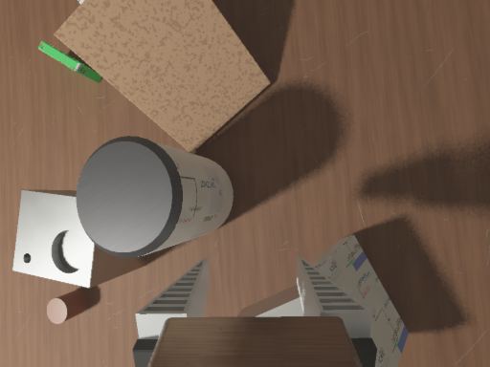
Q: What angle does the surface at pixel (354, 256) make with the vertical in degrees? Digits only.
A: 28
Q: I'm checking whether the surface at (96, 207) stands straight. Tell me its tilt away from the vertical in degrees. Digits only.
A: 90
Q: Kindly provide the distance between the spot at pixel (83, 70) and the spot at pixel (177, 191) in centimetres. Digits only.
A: 21.0
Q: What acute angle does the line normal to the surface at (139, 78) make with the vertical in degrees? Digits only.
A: 48
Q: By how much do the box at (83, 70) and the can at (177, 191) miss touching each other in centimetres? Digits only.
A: 13.1
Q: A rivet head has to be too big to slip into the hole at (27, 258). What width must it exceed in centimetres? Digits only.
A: 0.8
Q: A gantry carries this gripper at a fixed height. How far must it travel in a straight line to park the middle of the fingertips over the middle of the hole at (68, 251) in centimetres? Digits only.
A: 15.1
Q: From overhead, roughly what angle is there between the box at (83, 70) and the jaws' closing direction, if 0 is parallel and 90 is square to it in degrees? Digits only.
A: 32
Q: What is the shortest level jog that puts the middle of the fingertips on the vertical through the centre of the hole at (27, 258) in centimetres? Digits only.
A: 19.2
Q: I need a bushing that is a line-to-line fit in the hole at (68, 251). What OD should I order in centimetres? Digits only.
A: 3.4
